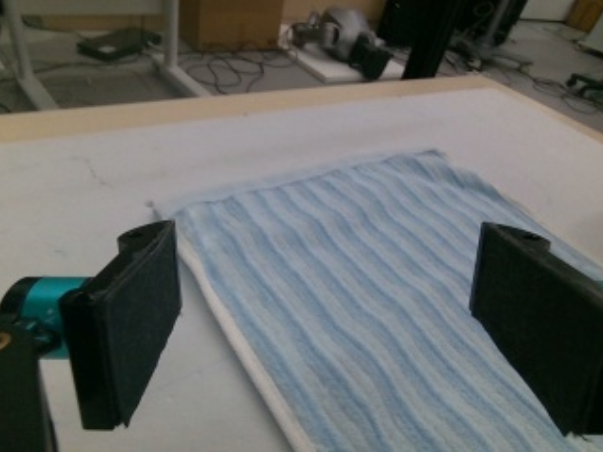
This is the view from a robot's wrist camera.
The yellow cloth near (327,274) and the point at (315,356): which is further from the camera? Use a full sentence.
I can't find the yellow cloth in this picture.
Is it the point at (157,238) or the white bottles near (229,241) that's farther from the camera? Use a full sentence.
The camera can't see the white bottles from here.
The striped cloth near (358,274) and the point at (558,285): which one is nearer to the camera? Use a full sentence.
From the camera's viewpoint, the closer of the striped cloth near (358,274) and the point at (558,285) is the point at (558,285).
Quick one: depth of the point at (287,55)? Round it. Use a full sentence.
The point at (287,55) appears at a camera distance of 2.36m.
